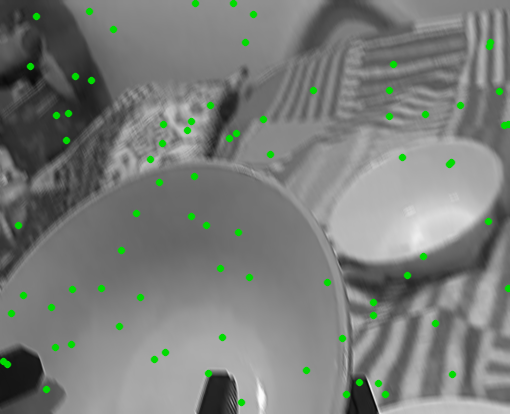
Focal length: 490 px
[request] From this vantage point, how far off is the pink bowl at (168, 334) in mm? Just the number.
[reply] 179
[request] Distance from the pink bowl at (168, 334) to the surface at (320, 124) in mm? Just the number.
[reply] 594
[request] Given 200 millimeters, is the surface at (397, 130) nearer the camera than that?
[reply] No
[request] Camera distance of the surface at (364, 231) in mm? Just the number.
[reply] 402
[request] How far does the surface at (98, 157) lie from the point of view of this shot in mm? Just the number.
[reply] 936
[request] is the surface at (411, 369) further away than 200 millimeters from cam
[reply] Yes
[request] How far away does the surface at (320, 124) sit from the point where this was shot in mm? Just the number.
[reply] 732
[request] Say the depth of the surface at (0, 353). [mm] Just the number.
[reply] 162
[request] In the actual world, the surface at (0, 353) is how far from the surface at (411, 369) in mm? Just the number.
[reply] 225
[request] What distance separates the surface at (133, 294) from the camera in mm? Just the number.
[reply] 188
